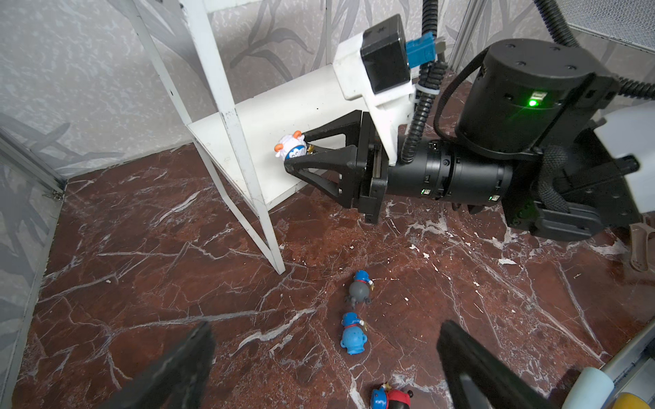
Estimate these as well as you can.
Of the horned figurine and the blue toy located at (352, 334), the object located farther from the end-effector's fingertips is the blue toy.
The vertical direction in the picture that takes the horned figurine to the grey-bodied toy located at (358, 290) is down.
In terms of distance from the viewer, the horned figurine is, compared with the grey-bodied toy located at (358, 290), closer.
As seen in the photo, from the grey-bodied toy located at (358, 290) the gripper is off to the left.
